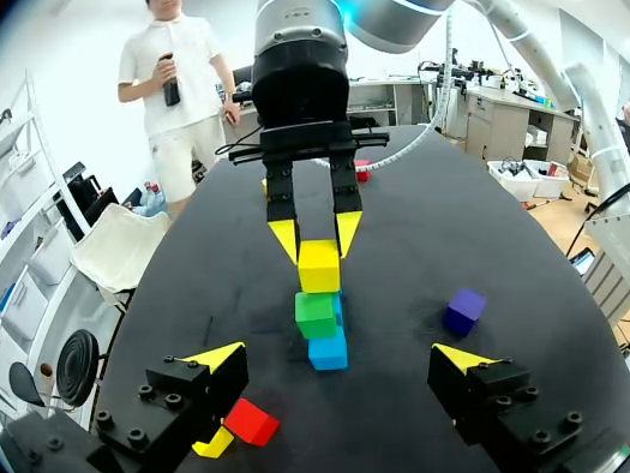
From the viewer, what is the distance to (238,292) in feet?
1.014

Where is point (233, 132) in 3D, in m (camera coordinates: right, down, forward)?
(-0.965, -1.217, 2.678)

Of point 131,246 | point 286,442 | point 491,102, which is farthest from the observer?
point 491,102

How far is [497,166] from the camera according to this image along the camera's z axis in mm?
1517

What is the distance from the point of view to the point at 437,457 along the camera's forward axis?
0.124m

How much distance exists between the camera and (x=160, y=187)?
1810mm

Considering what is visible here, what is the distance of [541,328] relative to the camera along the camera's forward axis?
0.176 meters

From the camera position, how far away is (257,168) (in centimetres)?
62.6

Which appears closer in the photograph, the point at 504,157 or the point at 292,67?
the point at 292,67

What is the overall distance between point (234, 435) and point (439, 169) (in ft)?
1.796

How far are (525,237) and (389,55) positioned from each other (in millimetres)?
2906

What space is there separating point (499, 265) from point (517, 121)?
1956 mm

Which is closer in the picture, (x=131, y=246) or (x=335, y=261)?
(x=335, y=261)

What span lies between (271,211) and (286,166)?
4.1 cm

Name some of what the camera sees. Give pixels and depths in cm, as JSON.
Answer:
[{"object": "red cube", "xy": [251, 420], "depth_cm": 15.8}, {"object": "yellow cube", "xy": [319, 265], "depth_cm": 18.8}]

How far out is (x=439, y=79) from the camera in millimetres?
1906

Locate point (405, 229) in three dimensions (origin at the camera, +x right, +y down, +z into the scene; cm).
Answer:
(12.6, -1.0, 34.1)

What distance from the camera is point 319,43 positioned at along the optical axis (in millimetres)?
134
